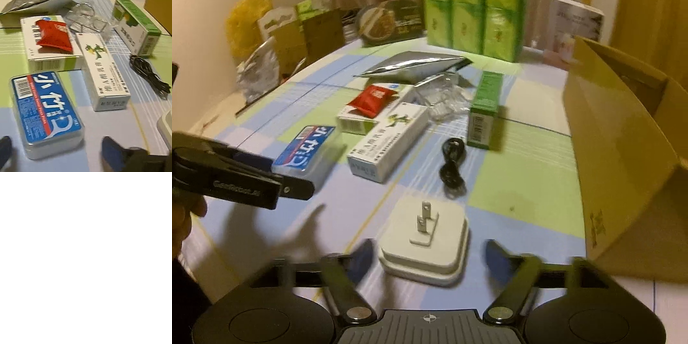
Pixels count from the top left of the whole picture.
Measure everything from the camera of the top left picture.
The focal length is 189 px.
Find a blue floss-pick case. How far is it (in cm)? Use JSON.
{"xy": [46, 109], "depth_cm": 16.5}
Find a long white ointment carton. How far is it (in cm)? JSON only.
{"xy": [104, 72], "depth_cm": 21.5}
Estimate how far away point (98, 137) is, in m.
0.189
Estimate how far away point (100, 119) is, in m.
0.204
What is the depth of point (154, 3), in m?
0.380
